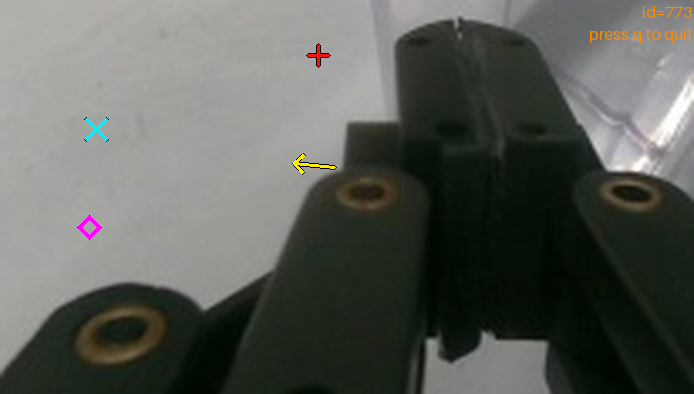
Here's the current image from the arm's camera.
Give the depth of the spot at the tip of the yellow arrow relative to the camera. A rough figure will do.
Approximately 0.17 m
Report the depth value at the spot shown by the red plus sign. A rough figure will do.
Approximately 0.18 m
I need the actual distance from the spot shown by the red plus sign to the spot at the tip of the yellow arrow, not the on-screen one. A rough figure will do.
Approximately 0.03 m
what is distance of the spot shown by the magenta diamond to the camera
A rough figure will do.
Approximately 0.16 m
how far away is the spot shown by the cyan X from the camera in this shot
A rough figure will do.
Approximately 0.18 m
